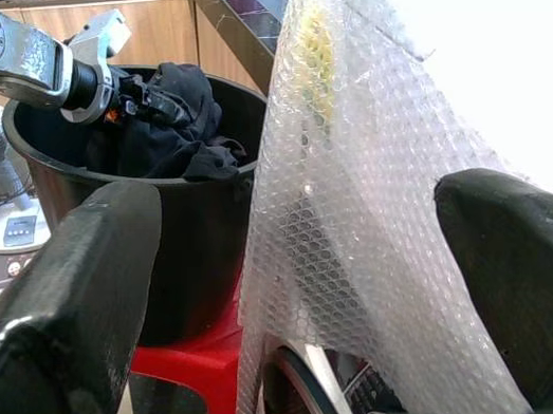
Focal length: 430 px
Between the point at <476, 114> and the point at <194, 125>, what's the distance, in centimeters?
approx. 33.4 centimeters
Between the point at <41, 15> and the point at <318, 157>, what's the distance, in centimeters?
approx. 128.0 centimeters
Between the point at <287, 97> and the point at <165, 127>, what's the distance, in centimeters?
approx. 16.7 centimeters
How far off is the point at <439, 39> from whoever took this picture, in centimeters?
approx. 17.4 centimeters
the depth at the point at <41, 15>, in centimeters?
approx. 121.8 centimeters
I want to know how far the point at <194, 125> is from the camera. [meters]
approx. 0.446 meters
